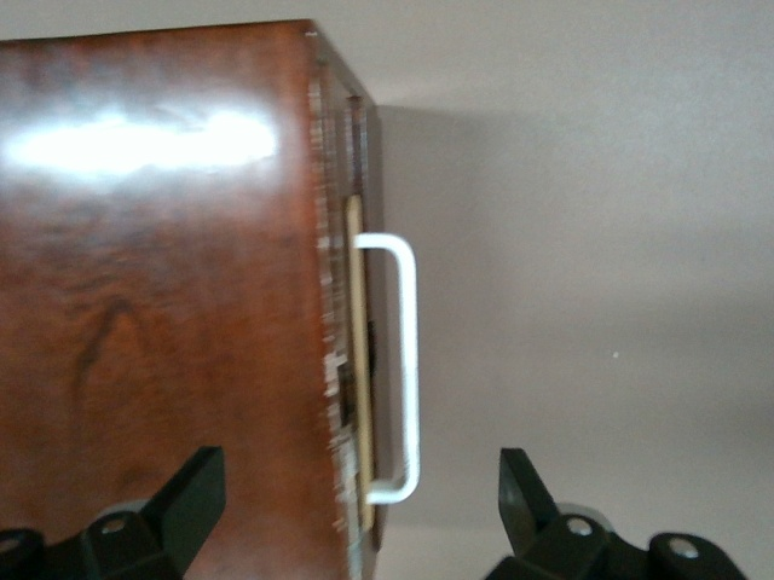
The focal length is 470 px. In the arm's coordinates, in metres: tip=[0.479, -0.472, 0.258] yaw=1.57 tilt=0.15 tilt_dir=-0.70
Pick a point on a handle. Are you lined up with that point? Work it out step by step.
Handle: pixel (408, 364)
Going straight down, the gripper lands at: (406, 305)
Error right in the picture ≈ 0.010 m
Error up in the picture ≈ -0.001 m
Picture right, in the arm's axes = (cos(yaw), sin(yaw)) = (cos(1.57), sin(1.57)) = (0.001, 1.000)
Picture up, in the arm's axes = (-sin(yaw), cos(yaw)) = (-1.000, 0.001)
Move = error right · picture right + error up · picture up = 0.010 · (0.001, 1.000) + (-0.001) · (-1.000, 0.001) = (0.001, 0.010) m
New position = tip + move = (0.479, -0.472) + (0.001, 0.010) = (0.480, -0.462) m
Length of the move = √(0.001² + 0.010²) = 0.010 m
Lined up (within 0.02 m)? 0.010 < 0.02, so yes
